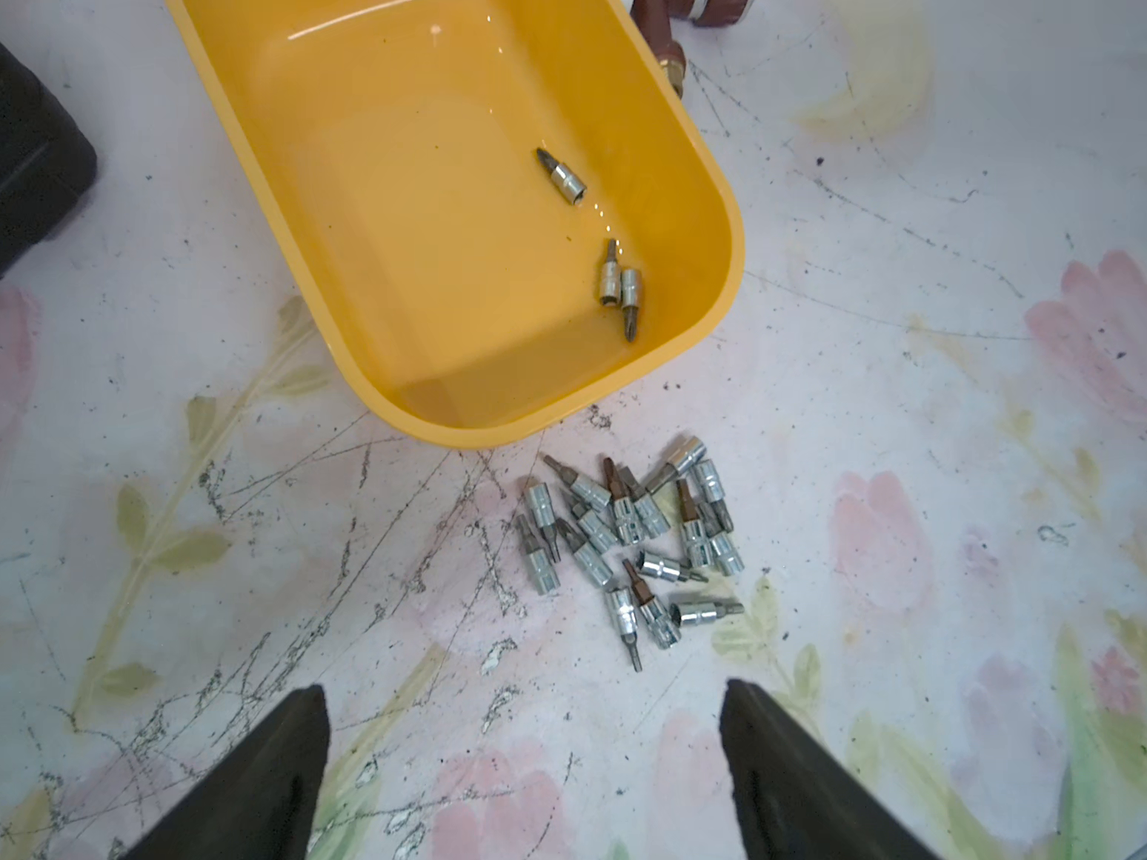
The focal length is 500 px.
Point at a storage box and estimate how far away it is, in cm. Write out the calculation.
Position in the image: (733, 230)
Edge pixels: (281, 250), (657, 69)
Apparent size = √((657 - 281)² + (250 - 69)²) = 417 px
Actual size ≈ 16.2 cm
Distance = focal length × actual size / apparent size = 500 × 16.2 / 417 = 19.4 cm
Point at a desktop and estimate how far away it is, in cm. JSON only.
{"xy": [939, 432], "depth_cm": 26.7}
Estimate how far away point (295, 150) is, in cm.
24.1
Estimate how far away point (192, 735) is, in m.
0.194
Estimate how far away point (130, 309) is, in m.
0.221
